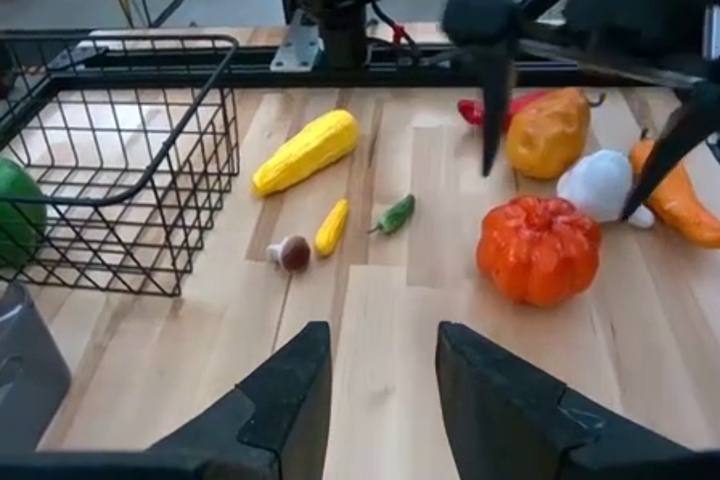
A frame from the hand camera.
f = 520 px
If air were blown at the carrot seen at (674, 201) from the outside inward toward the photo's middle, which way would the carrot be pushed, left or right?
Left.
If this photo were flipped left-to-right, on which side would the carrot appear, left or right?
Left.
